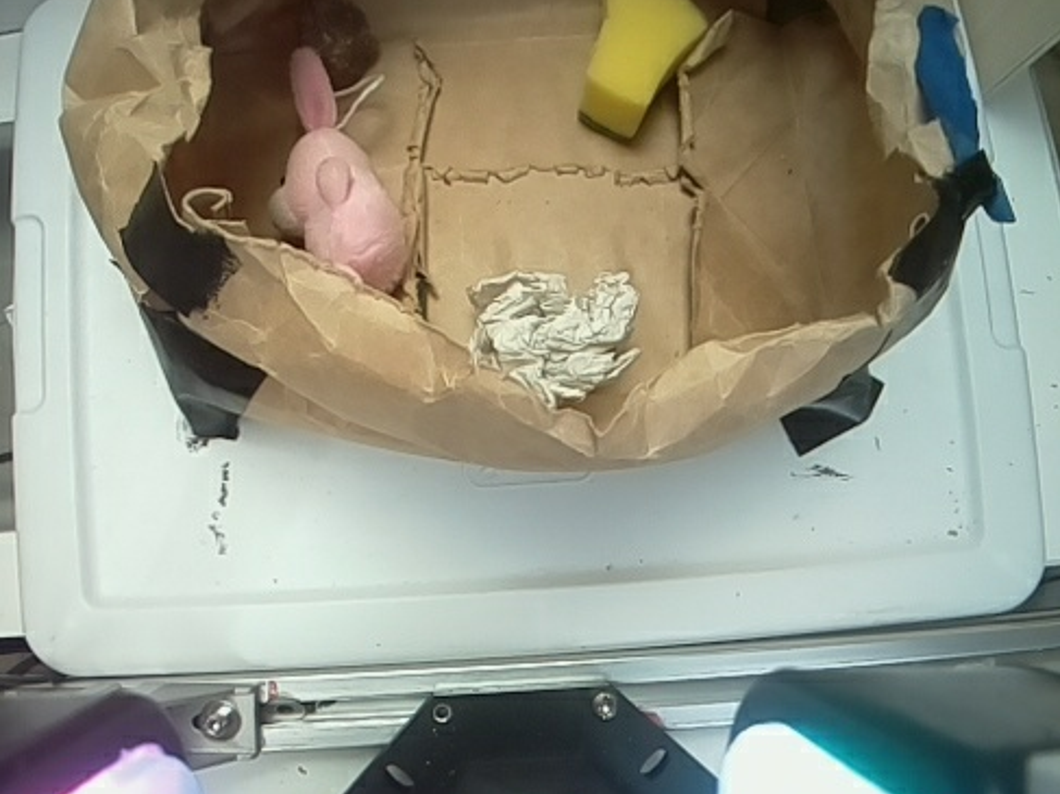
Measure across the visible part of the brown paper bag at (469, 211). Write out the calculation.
Physical span ≈ 21.0 cm
Edges: (90, 211), (934, 211)
Span in pixels = 934 - 90 = 844 px
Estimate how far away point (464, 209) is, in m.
0.285
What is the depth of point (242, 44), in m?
0.294
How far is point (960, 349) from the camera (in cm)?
28.1
